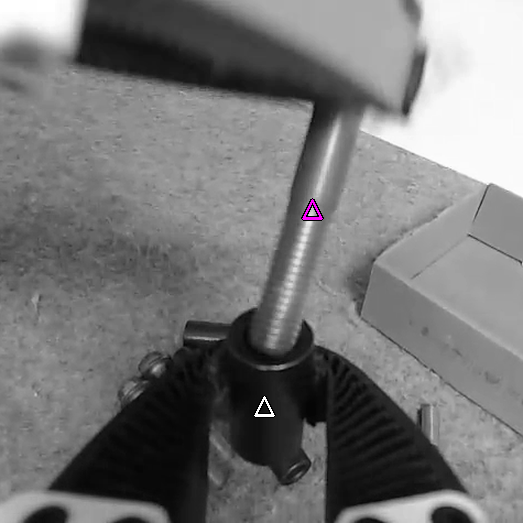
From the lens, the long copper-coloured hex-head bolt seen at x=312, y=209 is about 10 centimeters away.
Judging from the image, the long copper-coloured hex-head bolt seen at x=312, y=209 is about 5 centimeters long.
